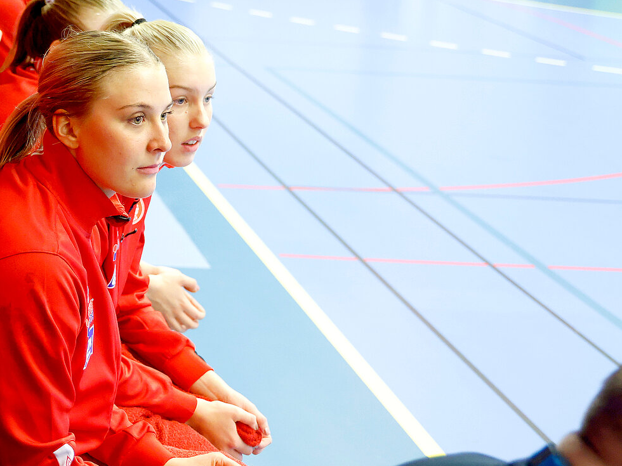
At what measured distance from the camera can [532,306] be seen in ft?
11.8

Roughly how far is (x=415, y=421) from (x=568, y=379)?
1.99 ft

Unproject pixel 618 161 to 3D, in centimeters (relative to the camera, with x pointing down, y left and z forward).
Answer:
(-38, -164, 539)

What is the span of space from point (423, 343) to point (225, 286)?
742mm

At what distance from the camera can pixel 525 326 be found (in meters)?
3.45

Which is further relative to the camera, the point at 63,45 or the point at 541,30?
the point at 541,30

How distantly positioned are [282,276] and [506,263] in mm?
941

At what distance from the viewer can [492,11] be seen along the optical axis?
9.58m

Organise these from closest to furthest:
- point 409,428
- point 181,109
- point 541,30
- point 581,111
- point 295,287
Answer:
point 181,109
point 409,428
point 295,287
point 581,111
point 541,30

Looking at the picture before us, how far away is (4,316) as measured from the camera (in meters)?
1.47

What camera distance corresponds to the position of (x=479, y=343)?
3311 mm

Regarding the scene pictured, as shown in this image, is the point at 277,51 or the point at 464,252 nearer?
the point at 464,252

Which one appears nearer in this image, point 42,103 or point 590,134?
point 42,103

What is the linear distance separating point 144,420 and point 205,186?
8.42ft

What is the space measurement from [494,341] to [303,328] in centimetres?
64

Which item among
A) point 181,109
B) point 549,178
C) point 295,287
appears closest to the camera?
point 181,109

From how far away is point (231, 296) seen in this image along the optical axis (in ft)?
11.3

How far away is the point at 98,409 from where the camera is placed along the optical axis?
1.76 metres

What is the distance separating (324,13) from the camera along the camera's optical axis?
8.72 metres

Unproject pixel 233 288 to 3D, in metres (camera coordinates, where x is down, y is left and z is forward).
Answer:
(0.20, 0.27, 3.52)

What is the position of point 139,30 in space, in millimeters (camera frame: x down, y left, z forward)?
(-450, 380, 2183)

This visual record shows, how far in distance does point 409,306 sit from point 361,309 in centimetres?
18

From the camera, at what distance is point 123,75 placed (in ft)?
5.84
